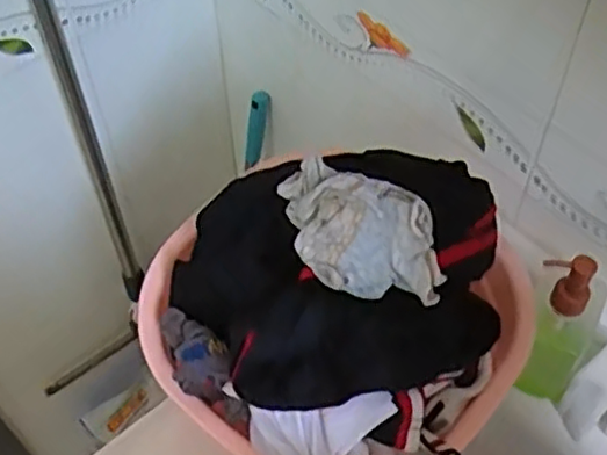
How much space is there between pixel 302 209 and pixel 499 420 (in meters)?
0.32

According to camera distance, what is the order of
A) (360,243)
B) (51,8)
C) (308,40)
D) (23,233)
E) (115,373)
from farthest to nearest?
1. (115,373)
2. (23,233)
3. (308,40)
4. (51,8)
5. (360,243)

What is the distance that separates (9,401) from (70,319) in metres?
0.15

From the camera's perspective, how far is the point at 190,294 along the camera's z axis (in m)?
0.55

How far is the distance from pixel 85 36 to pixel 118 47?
0.05m

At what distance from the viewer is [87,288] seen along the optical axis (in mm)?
1067

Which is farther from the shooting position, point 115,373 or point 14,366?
point 115,373

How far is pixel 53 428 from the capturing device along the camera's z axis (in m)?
1.18

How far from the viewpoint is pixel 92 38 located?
817 millimetres

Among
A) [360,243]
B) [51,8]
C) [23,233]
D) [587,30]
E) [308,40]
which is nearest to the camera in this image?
[360,243]

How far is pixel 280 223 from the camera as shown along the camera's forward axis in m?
0.48

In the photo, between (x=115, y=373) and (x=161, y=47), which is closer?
(x=161, y=47)

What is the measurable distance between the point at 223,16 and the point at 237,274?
1.678ft

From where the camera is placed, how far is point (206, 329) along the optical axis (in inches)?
20.63

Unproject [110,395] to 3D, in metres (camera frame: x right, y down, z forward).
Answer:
(-0.306, 0.267, 1.221)

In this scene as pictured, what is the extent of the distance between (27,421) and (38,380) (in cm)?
7.9

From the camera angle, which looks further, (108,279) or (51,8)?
(108,279)

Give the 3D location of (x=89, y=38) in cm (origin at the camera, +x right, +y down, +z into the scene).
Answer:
(-22.6, -20.0, 81.4)

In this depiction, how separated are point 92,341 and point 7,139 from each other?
384 millimetres

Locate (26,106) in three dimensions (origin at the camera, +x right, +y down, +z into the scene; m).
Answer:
(-0.295, -0.129, 0.821)

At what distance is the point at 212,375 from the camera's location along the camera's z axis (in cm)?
51.7

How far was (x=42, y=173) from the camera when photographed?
2.967 feet

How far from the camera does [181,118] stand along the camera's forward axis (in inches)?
38.53
